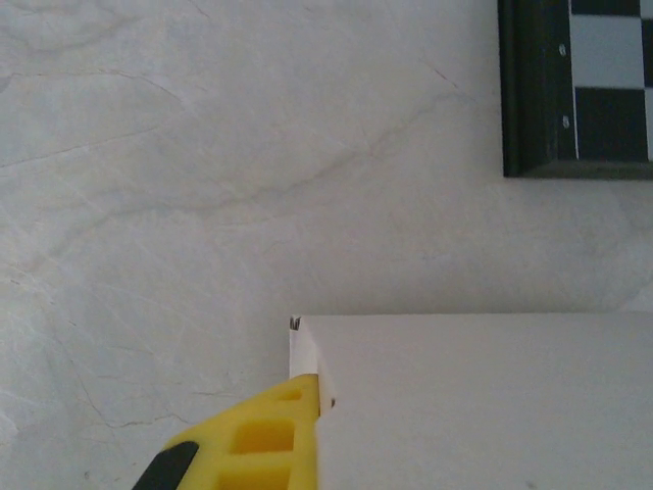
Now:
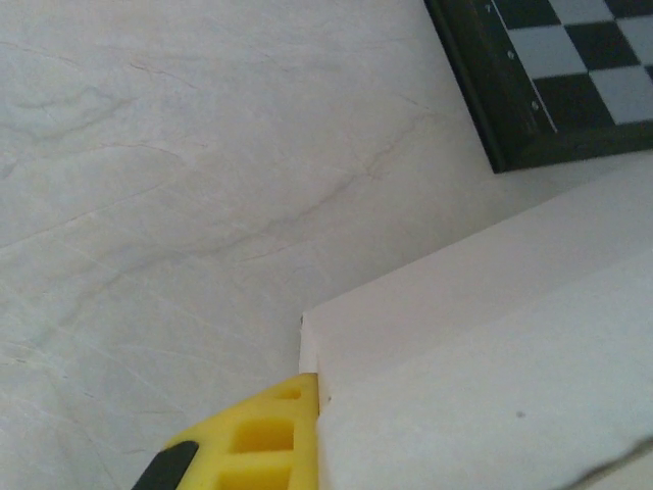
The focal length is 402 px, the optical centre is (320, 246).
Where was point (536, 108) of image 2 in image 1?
[566, 125]
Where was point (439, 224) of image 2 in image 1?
[429, 222]
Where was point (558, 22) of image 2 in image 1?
[636, 14]
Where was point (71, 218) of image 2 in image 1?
[65, 150]
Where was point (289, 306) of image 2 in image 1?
[262, 277]
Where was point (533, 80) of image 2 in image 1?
[576, 88]
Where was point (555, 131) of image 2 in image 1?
[577, 157]
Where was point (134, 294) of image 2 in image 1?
[119, 238]
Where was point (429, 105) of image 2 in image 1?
[458, 83]
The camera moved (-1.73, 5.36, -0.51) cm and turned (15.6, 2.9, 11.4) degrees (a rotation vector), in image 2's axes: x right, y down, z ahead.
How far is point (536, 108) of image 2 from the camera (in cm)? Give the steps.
In image 1: (566, 125)
Lens distortion: small
Corrected for the turn = (566, 125) rotated by (-15.6, -2.9, -11.4) degrees = (511, 199)
Parallax in y = 199 - 108 = 91 px
Pixels from centre = 199 - 246 = -47 px
Depth = (focal length * move down - pixels from centre * move ahead) / parallax = (402 * 5.36 - (-47) * (-0.51)) / 91 = (2154.72 - 23.97) / 91 = 2130.75 / 91 = 23.4 cm
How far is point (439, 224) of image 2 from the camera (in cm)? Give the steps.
In image 1: (429, 222)
Lens distortion: small
Corrected for the turn = (429, 222) rotated by (-15.6, -2.9, -11.4) degrees = (413, 312)
Parallax in y = 312 - 224 = 88 px
Pixels from centre = 312 - 246 = 66 px
Depth = (focal length * move down - pixels from centre * move ahead) / parallax = (402 * 5.36 - 66 * (-0.51)) / 88 = (2154.72 - (-33.66)) / 88 = 2188.38 / 88 = 24.9 cm
